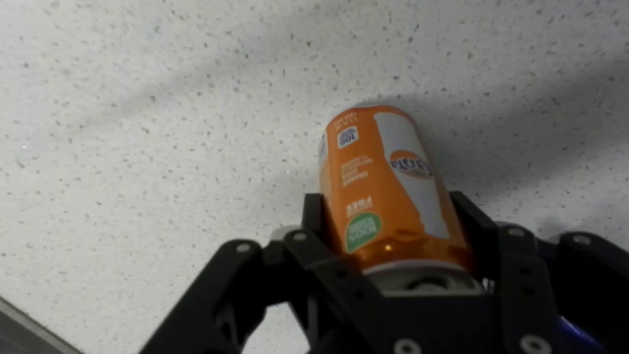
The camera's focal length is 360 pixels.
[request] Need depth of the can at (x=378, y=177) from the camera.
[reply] 0.140 meters
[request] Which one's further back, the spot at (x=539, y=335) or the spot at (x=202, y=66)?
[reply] the spot at (x=202, y=66)
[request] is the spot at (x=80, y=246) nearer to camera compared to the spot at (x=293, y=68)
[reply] no
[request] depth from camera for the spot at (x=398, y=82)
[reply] 0.193 meters
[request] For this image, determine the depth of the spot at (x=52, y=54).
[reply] 0.178 meters
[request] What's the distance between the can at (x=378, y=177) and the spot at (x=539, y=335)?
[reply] 0.078 meters
